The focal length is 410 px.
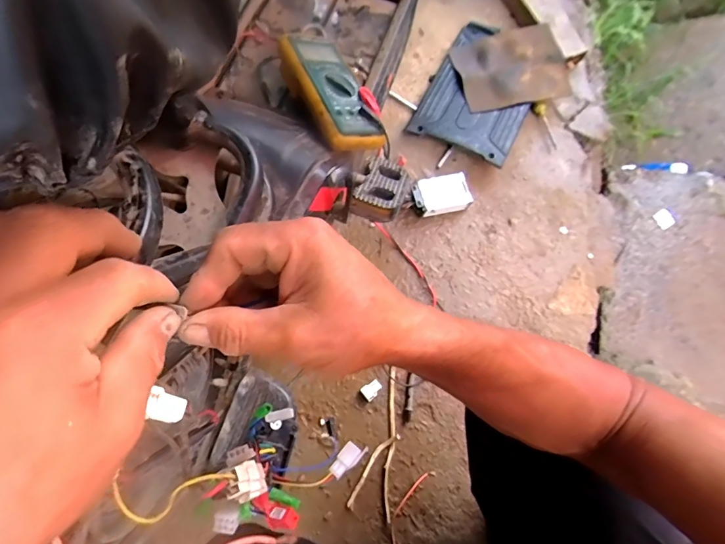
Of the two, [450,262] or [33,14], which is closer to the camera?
[33,14]

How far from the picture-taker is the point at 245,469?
0.27m

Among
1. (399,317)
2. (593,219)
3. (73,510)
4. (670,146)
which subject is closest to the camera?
(73,510)

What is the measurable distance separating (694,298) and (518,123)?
2.020 feet

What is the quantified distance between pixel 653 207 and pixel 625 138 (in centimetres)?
30.1

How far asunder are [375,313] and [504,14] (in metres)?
1.12

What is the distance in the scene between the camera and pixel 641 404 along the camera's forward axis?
0.31m

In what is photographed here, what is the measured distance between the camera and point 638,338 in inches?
39.34

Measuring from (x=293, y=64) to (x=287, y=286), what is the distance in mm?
439

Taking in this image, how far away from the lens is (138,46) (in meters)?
0.12

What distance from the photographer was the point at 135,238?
0.21 metres

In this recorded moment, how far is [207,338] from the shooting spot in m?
0.21

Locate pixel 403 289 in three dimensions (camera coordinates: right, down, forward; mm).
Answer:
(82, 35, 816)

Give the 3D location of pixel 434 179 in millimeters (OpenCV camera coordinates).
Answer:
(148, -189, 839)

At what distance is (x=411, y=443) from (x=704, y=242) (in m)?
0.96

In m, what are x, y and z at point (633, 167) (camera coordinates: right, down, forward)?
(0.764, -0.296, 1.153)

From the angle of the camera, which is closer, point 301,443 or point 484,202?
point 301,443

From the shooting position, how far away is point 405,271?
0.82 meters

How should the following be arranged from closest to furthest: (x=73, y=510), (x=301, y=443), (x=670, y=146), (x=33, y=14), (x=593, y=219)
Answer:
(x=33, y=14), (x=73, y=510), (x=301, y=443), (x=593, y=219), (x=670, y=146)

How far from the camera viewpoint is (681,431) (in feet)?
0.91

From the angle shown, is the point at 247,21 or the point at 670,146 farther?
the point at 670,146

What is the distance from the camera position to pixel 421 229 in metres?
0.86

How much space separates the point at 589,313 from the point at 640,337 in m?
0.30
